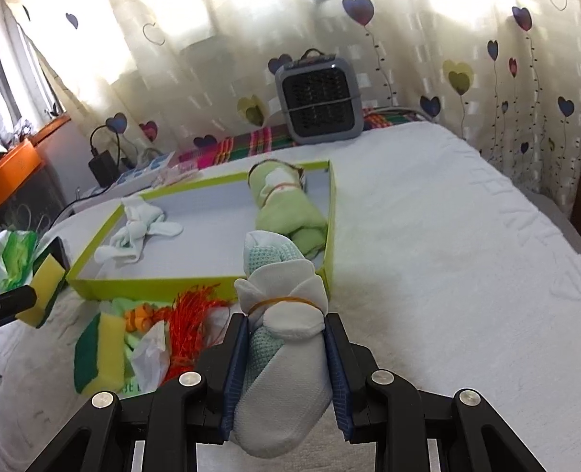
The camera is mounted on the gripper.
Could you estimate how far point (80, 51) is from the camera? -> 38.0 cm
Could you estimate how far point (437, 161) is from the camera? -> 30.8 cm
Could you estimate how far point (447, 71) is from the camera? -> 46.7 cm
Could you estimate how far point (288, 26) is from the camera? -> 41.7 cm
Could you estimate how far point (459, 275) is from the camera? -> 18.9 cm
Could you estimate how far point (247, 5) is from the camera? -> 39.1 cm
